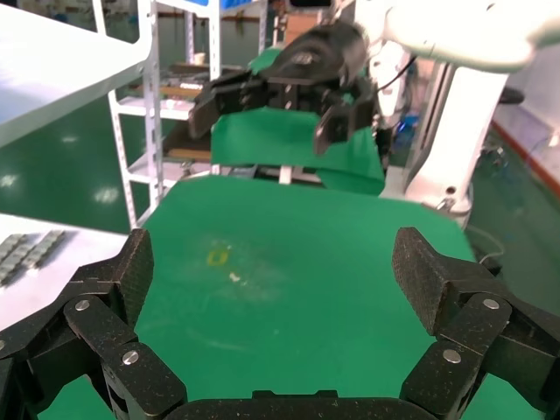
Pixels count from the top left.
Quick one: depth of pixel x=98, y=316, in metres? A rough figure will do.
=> 0.10
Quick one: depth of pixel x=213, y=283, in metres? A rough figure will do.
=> 0.63
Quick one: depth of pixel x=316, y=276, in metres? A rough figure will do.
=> 0.69
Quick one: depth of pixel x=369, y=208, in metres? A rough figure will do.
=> 0.90
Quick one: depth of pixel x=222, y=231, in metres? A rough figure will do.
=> 0.76
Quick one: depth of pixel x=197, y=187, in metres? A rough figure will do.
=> 0.88
